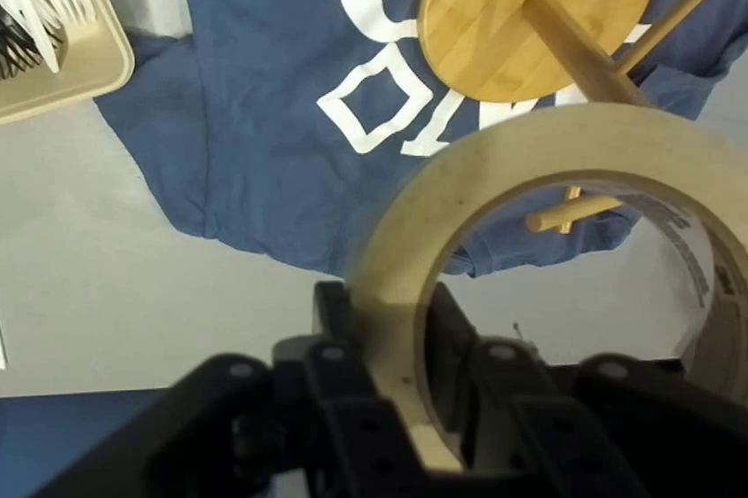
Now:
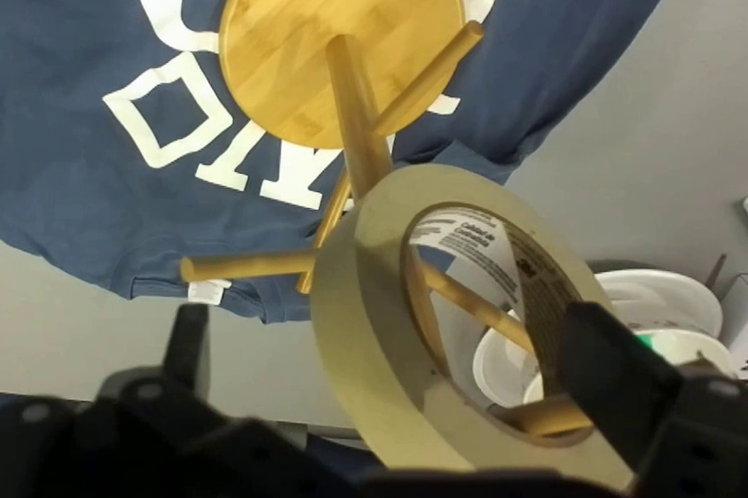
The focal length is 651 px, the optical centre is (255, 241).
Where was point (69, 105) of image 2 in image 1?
[286, 115]
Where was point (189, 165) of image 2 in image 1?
[394, 144]
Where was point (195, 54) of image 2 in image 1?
[397, 43]
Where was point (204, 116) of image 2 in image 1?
[406, 97]
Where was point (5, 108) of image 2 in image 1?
[231, 130]
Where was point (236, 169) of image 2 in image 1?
[438, 138]
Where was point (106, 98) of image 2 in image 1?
[319, 101]
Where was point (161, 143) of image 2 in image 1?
[368, 129]
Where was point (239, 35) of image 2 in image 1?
[438, 16]
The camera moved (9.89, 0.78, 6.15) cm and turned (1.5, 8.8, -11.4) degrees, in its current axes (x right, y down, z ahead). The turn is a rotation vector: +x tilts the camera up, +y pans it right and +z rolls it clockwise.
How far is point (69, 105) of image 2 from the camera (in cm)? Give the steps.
Same point in image 1: (286, 115)
Lens distortion: small
Corrected for the turn = (286, 115) rotated by (-1.5, -8.8, 11.4) degrees = (209, 131)
Shift in x = 209 - 69 = 140 px
Pixels from centre = 209 - 255 = -46 px
Depth = (focal length * move right - pixels from centre * move ahead) / shift = (651 * 9.89 - (-46) * 6.15) / 140 = (6438.39 - (-282.9)) / 140 = 6721.29 / 140 = 48.0 cm
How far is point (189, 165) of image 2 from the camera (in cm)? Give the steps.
Same point in image 1: (394, 144)
Lens distortion: small
Corrected for the turn = (394, 144) rotated by (-1.5, -8.8, 11.4) degrees = (307, 182)
Shift in x = 307 - 189 = 118 px
Pixels from centre = 307 - 255 = 52 px
Depth = (focal length * move right - pixels from centre * move ahead) / shift = (651 * 9.89 - 52 * 6.15) / 118 = (6438.39 - 319.8) / 118 = 6118.59 / 118 = 51.9 cm
